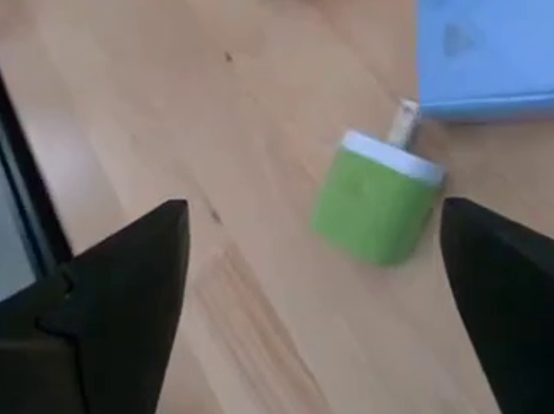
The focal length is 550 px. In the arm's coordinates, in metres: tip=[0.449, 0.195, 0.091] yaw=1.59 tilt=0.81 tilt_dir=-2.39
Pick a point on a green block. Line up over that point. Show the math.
Green block: at (378, 195)
Where the gripper would land: (467, 233)
Error right in the picture ~ -0.018 m
Error up in the picture ~ 0.011 m
Picture right, in the arm's axes = (cos(yaw), sin(yaw)) = (cos(1.59), sin(1.59)) = (-0.019, 1.000)
Picture up, in the arm's axes = (-sin(yaw), cos(yaw)) = (-1.000, -0.019)
Move = error right * picture right + error up * picture up = -0.018 * (-0.019, 1.000) + 0.011 * (-1.000, -0.019) = (-0.011, -0.018) m
Goal = tip + move = (0.449, 0.195) + (-0.011, -0.018) = (0.438, 0.177) m
Distance to move = sqrt((-0.011)**2 + (-0.018)**2) = 0.021 m
Lined up already (within 0.02 m)? 0.021 >= 0.02, so no
